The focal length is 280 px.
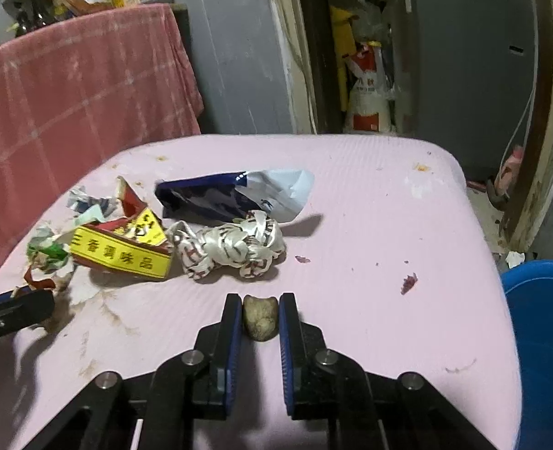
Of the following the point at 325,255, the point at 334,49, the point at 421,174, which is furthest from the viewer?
the point at 334,49

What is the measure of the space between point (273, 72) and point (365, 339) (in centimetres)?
62.9

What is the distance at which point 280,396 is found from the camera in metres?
0.097

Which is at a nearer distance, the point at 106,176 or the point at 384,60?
the point at 106,176

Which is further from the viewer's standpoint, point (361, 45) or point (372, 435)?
point (361, 45)

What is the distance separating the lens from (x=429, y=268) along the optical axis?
13.1cm

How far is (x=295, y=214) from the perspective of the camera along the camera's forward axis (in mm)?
161

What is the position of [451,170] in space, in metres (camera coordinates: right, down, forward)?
(0.153, -0.048, 0.208)

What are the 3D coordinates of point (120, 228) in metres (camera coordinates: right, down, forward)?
(-0.107, 0.002, 0.173)

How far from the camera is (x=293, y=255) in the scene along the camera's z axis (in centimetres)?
16.0

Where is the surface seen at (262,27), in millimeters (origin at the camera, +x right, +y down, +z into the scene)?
(-23, -442, 517)

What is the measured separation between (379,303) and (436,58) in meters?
0.962

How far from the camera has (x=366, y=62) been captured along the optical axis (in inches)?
48.84

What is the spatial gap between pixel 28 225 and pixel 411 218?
434 mm

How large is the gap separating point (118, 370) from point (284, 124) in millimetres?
662

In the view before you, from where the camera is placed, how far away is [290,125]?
67.2 cm

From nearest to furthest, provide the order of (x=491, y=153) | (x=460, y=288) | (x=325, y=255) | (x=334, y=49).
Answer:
(x=460, y=288) → (x=325, y=255) → (x=491, y=153) → (x=334, y=49)

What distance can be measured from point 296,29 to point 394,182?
0.517 meters

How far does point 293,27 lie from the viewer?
512mm

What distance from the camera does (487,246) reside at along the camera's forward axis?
14.3cm

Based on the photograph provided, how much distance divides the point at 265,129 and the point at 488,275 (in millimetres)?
650

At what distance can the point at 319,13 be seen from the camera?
3.475ft
